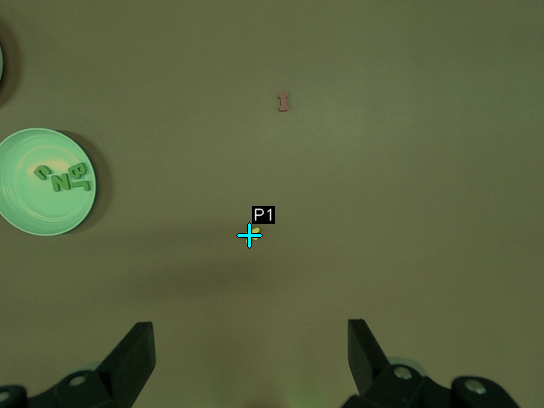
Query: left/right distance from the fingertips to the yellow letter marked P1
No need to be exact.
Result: The left/right displacement of the yellow letter marked P1 relative to the tool tip is 3 cm to the left.
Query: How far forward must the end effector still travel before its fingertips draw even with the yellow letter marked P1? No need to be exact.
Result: Only counting the approach direction, the yellow letter marked P1 is forward of the fingertip plane by 42 cm.
